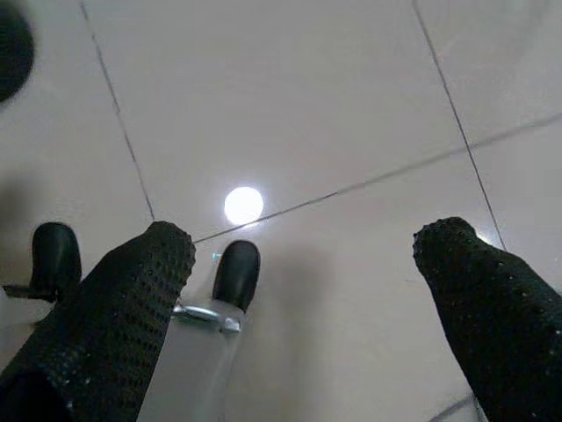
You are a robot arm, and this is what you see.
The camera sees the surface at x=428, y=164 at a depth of 625 mm.
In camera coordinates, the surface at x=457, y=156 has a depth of 628 mm.
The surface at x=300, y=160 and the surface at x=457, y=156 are 281 mm apart.
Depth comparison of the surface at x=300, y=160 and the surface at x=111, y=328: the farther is the surface at x=300, y=160.
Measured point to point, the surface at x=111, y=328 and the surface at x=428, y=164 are 641 mm apart.
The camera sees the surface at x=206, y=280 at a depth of 599 mm.
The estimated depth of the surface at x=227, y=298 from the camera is 549 mm.
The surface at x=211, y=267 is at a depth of 601 mm.
